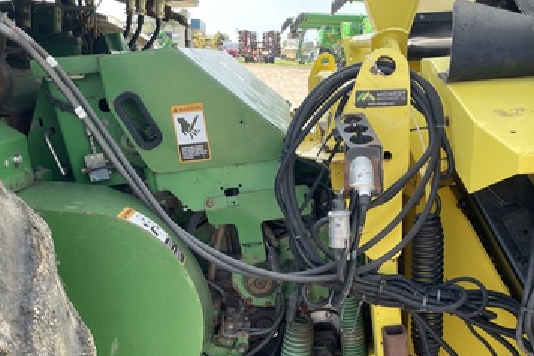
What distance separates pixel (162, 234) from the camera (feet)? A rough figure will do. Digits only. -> 7
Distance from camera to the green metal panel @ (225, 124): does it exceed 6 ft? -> Yes
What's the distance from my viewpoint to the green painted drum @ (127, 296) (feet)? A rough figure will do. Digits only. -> 7
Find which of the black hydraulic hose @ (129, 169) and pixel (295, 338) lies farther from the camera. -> pixel (295, 338)
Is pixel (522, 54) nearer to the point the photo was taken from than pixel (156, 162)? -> Yes
